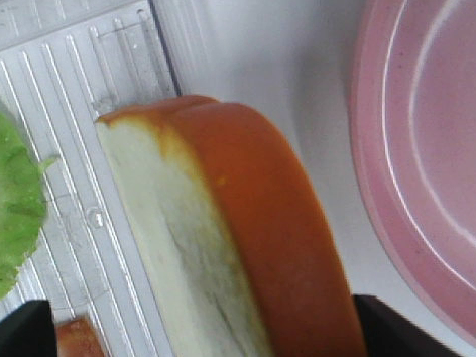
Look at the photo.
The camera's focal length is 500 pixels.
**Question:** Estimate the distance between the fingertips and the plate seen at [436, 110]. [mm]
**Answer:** 130 mm

